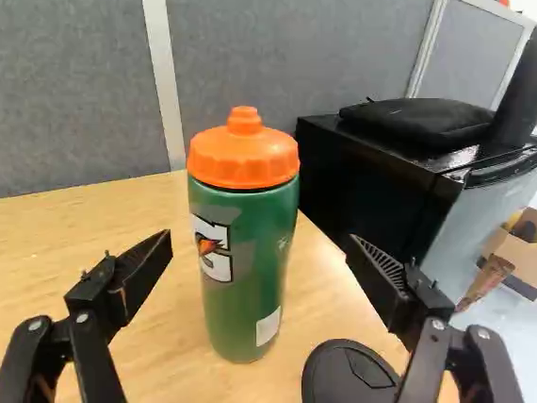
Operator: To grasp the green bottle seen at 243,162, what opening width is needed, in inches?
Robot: 2.4 in
